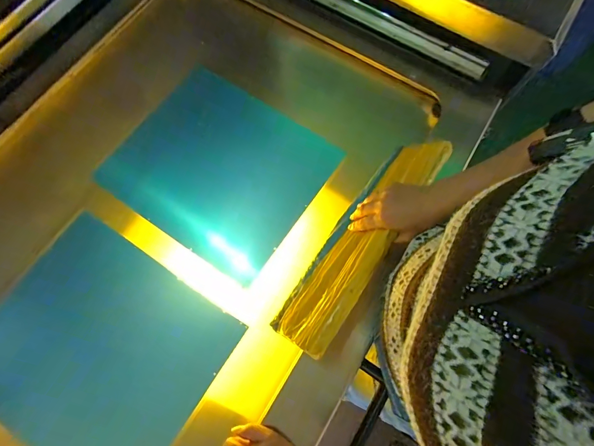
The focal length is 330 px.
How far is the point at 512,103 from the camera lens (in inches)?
26.49

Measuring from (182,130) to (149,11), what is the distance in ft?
1.246

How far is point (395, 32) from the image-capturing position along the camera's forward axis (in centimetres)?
71.8

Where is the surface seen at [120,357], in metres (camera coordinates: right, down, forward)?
(-0.373, 0.285, 0.698)

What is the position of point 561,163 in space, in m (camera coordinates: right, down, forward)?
(0.186, -0.042, 0.231)

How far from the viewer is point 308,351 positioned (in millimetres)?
452

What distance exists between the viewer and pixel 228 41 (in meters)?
0.821

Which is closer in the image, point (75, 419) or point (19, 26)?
point (75, 419)

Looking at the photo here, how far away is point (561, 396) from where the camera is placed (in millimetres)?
166

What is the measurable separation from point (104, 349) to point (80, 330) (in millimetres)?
62

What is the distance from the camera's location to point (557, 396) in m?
0.168

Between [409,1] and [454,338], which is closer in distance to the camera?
[454,338]

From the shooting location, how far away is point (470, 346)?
20.9cm

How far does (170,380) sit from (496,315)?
0.708 metres

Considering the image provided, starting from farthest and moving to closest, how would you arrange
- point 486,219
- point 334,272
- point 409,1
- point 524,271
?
1. point 409,1
2. point 334,272
3. point 486,219
4. point 524,271

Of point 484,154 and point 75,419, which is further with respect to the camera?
point 484,154

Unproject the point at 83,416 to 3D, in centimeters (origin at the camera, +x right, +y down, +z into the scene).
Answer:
(-38.1, 34.5, 58.8)

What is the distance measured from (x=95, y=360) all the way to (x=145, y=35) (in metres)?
0.740

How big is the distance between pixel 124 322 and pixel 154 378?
0.468 ft

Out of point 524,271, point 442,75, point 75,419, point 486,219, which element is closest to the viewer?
point 524,271

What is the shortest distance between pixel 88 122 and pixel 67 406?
0.598 meters

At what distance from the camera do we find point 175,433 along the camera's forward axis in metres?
0.643

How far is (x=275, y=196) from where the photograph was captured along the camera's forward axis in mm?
681
